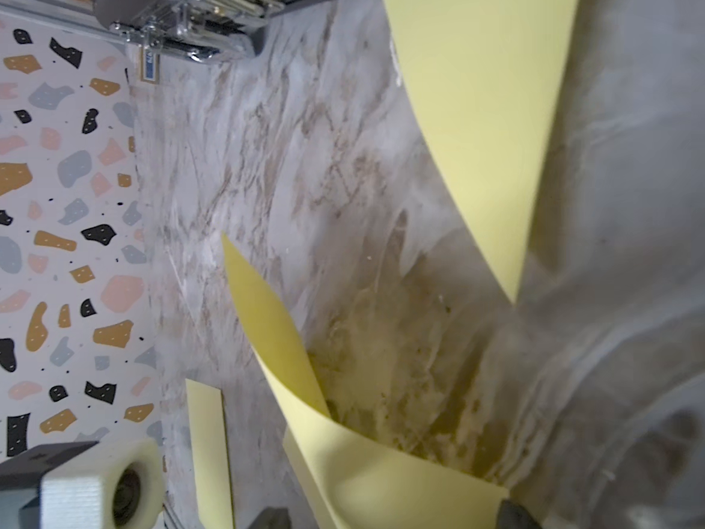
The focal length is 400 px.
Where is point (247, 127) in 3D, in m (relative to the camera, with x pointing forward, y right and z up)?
(0.263, -0.062, 0.077)

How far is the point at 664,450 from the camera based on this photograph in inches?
2.85

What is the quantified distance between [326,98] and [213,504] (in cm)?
36.6

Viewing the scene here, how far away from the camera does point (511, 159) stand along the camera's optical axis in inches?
3.79

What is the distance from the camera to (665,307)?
0.073 meters

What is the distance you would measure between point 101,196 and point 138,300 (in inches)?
6.51

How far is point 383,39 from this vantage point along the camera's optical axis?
0.480 ft

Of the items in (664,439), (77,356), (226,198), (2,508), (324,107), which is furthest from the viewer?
(77,356)

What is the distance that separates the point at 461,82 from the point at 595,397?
8.2 centimetres

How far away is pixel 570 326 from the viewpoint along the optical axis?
0.089 m

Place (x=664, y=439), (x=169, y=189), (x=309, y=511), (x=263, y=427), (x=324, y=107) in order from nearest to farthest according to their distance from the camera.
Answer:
1. (x=664, y=439)
2. (x=324, y=107)
3. (x=309, y=511)
4. (x=263, y=427)
5. (x=169, y=189)

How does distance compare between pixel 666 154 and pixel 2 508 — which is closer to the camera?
pixel 666 154

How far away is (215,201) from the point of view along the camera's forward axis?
1.083 ft

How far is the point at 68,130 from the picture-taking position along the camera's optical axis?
701 mm

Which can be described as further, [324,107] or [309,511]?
[309,511]

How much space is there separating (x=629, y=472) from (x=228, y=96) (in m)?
0.293

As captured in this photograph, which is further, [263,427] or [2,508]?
[263,427]

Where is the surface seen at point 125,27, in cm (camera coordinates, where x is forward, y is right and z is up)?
(31.1, -15.4, 15.1)

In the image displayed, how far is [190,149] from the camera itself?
38.5 cm

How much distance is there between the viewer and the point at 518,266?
0.098 meters

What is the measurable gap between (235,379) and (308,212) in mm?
164

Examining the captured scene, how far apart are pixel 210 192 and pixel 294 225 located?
0.511 feet

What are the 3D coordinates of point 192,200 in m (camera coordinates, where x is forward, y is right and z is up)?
(0.390, -0.142, 0.052)
